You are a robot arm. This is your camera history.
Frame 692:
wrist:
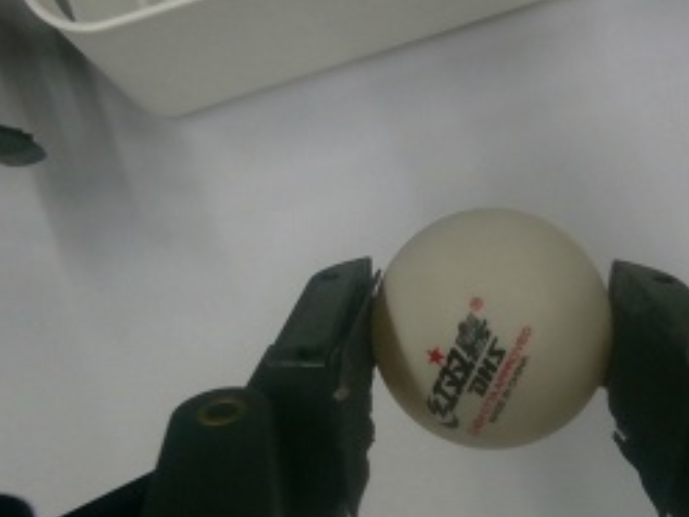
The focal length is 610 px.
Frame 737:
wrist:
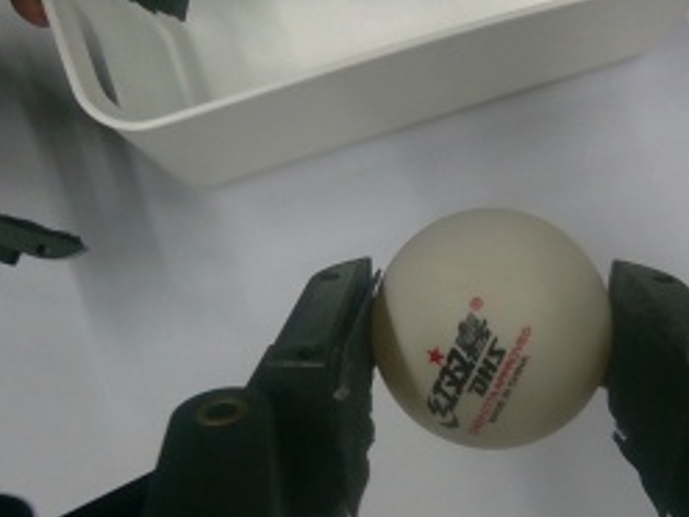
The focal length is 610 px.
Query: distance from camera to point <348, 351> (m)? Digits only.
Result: 0.081
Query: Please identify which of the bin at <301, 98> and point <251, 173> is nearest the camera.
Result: bin at <301, 98>
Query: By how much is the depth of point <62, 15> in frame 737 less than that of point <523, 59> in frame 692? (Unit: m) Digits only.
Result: 0.090
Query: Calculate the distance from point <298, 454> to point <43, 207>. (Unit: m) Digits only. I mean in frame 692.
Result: 0.277
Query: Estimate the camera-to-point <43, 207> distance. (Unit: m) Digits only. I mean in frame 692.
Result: 0.312
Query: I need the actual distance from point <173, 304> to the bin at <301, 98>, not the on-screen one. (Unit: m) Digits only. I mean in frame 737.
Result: 0.127
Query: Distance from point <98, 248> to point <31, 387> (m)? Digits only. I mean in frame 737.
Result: 0.070
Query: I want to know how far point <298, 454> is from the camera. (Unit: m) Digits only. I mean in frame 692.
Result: 0.076
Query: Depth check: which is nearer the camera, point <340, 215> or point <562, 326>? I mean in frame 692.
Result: point <562, 326>
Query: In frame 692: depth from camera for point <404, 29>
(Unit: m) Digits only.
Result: 0.294
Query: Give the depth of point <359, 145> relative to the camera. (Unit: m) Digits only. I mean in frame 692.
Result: 0.312
